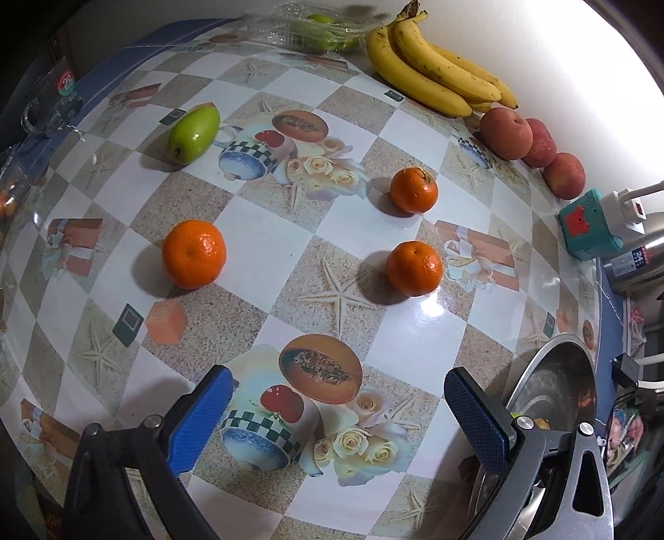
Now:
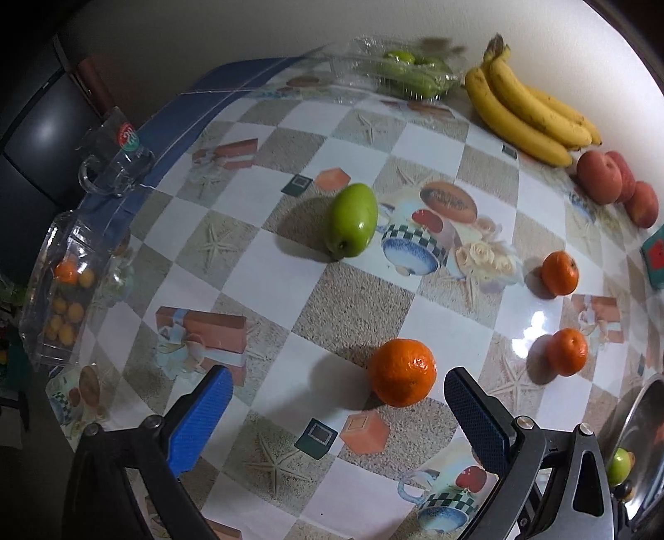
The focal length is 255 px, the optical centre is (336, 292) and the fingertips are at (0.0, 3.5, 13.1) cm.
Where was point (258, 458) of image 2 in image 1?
[88, 347]
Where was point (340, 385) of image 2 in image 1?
[153, 273]
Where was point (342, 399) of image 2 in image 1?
[152, 286]
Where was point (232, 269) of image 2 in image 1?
[104, 183]
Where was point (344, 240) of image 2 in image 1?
[178, 147]
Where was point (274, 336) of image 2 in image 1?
[117, 232]
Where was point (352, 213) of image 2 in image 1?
[188, 126]
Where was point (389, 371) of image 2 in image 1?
[170, 244]
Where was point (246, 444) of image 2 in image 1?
[82, 333]
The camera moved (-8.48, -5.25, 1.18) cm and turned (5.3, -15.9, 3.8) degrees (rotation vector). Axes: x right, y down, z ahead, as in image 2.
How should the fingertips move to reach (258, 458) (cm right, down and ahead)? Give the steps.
In image 1: (88, 347)
Lens distortion: too large to triangulate
Estimated depth ≈ 14.4 cm
Right of the camera ≈ -5.4 cm
Down from the camera ≈ 11.5 cm
Offset = (right, down, depth) - fingertips = (-5.4, 11.5, 14.4) - (0.0, 3.5, 13.1) = (-5.4, 8.0, 1.3) cm
Would the fingertips close on that exact spot? no
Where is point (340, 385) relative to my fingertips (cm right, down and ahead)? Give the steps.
In image 1: (153, 273)
Lens distortion: too large to triangulate
Estimated depth ≈ 15.9 cm
Right of the camera ≈ 0.3 cm
Down from the camera ≈ 6.1 cm
Offset = (right, down, depth) - fingertips = (0.3, 6.1, 15.9) - (0.0, 3.5, 13.1) = (0.3, 2.6, 2.8) cm
Would the fingertips close on that exact spot? no
